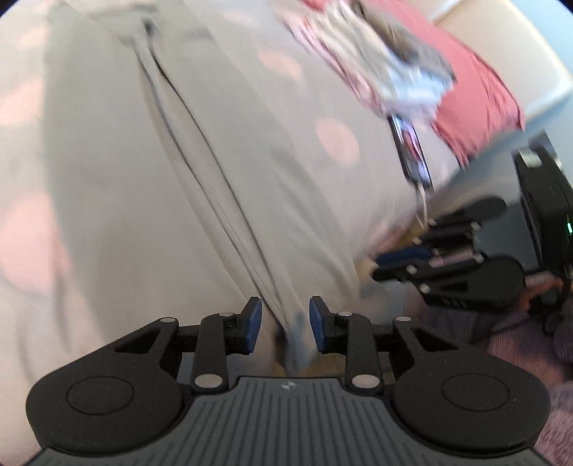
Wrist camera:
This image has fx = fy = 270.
* **line length the grey garment near (x=222, y=186) to the bed near (x=337, y=143):** 17.0 centimetres.
* **3D distance between the spot at (x=319, y=94) and the spot at (x=99, y=170):** 29.9 centimetres.
* **the grey garment near (x=222, y=186) distance from lens:** 20.2 centimetres.
* **closer to camera (the bed near (x=337, y=143) vs the spot at (x=99, y=170)):** The spot at (x=99, y=170).
